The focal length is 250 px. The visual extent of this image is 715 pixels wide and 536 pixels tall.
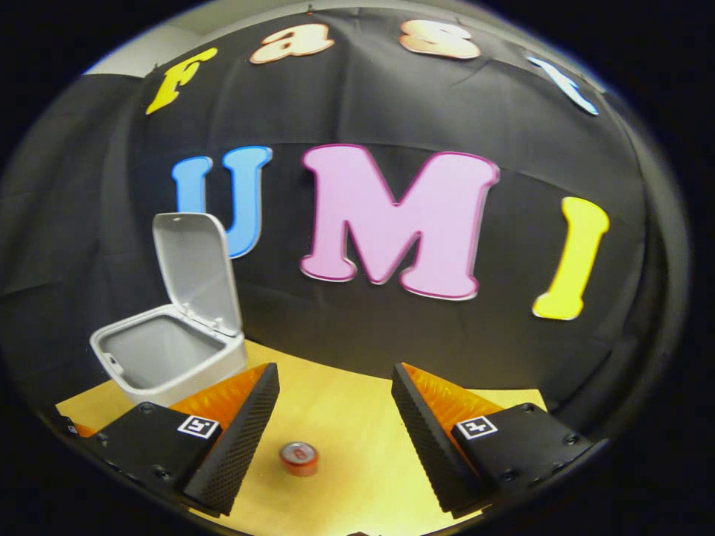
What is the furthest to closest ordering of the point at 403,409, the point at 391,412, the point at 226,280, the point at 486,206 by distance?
the point at 391,412
the point at 486,206
the point at 226,280
the point at 403,409

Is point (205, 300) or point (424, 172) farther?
point (424, 172)

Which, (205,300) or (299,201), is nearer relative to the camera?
(205,300)

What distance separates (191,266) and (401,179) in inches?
17.26

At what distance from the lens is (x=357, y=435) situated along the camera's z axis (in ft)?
1.41

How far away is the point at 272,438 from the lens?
0.37 meters

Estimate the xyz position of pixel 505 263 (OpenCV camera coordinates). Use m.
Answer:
(0.345, -0.015, 0.478)

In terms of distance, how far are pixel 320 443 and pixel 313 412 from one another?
111 millimetres

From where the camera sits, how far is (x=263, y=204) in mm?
544

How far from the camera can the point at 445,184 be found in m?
0.45

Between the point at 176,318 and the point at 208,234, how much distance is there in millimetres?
210

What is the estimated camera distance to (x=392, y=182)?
0.47 metres

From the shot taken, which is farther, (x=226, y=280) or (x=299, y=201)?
(x=299, y=201)

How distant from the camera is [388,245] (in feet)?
1.68

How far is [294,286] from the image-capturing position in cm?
60.2

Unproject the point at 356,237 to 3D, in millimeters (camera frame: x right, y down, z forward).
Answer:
(-2, -77, 521)

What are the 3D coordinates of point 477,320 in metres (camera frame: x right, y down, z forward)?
(0.303, 0.145, 0.533)

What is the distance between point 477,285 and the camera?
1.654 feet

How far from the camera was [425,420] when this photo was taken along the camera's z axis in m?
0.08

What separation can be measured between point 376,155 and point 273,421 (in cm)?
72.9

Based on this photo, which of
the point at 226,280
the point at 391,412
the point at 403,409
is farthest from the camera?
the point at 391,412

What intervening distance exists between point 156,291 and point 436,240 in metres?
0.85

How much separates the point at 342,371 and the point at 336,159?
0.67m
